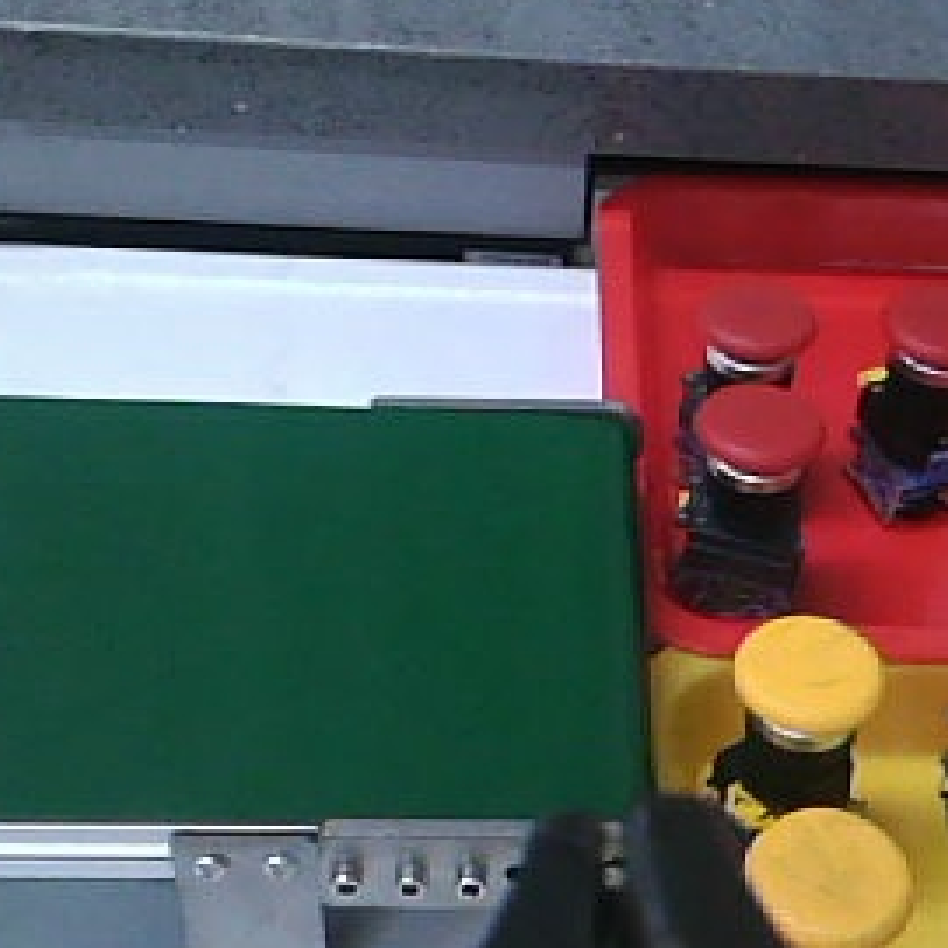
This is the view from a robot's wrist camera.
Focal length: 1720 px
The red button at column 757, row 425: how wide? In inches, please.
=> 1.5 inches.
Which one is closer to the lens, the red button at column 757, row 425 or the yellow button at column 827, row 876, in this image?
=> The yellow button.
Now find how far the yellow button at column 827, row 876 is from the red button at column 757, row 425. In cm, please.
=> 15.4 centimeters.
